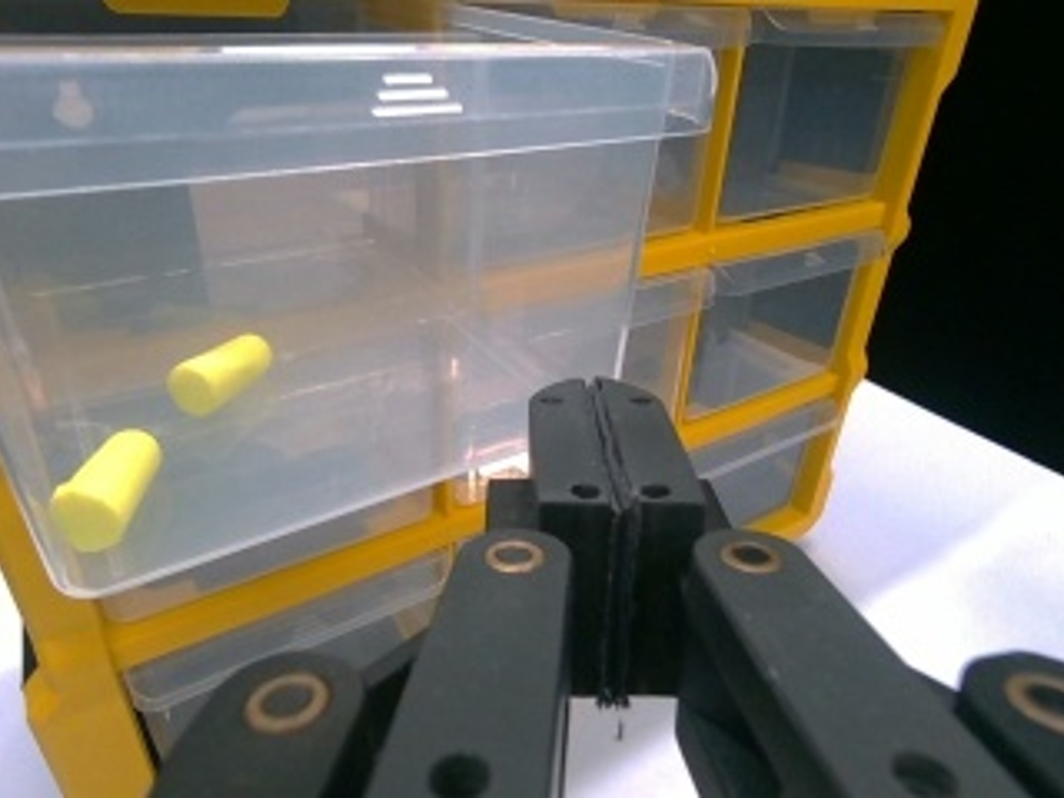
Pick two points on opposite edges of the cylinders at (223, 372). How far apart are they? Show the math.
True size ≈ 1.6 cm
Opposite edges: (173, 398), (271, 349)
Size in pixels = sqrt((271 - 173)^2 + (398 - 349)^2) = 110 px
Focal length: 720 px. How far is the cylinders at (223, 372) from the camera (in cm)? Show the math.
Distance from the camera = focal length * true size / size in pixels = 720 * 1.6 / 110 = 10.5 cm
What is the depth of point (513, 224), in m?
0.126
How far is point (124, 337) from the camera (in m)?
0.098
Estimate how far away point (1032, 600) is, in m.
0.419
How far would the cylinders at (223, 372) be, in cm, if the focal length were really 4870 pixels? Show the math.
Distance from the camera = focal length * true size / size in pixels = 4870 * 1.6 / 110 = 70.8 cm
